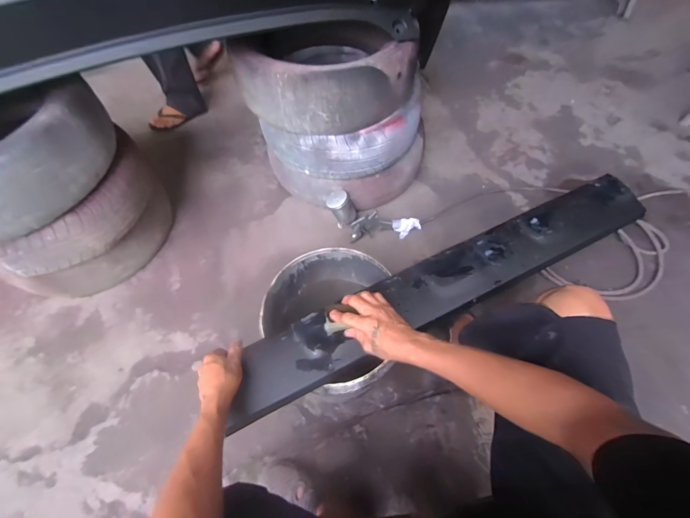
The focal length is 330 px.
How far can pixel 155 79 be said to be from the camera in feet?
4.45

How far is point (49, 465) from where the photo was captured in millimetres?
851

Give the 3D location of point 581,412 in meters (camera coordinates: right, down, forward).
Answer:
(0.276, 0.179, 0.384)

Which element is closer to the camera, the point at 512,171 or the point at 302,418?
the point at 302,418

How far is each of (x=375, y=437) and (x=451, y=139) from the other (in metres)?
1.20

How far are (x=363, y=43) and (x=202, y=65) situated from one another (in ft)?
2.33

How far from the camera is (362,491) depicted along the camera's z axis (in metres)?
0.76

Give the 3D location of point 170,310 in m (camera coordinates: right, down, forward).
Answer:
(-0.559, 0.163, 1.053)

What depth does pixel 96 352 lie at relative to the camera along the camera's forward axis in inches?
39.14

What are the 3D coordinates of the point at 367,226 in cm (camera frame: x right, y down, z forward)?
(7.9, -11.4, 116.6)

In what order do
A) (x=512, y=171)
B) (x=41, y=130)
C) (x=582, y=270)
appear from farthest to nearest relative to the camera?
(x=512, y=171)
(x=582, y=270)
(x=41, y=130)

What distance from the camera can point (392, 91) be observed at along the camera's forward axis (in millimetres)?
859

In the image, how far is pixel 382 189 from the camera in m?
1.16

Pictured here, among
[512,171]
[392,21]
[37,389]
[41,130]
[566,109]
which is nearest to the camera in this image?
[41,130]

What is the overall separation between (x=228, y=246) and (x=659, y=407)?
1.35 m

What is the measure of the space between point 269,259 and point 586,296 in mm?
947

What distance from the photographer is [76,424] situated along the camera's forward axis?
0.90m

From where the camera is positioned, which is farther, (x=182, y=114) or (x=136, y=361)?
(x=182, y=114)

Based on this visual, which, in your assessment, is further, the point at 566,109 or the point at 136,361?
the point at 566,109

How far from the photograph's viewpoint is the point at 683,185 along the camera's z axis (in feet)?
4.36

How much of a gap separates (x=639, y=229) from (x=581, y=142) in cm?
47.8

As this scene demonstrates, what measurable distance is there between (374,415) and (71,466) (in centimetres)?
79.3

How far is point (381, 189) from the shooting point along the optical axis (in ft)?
3.79
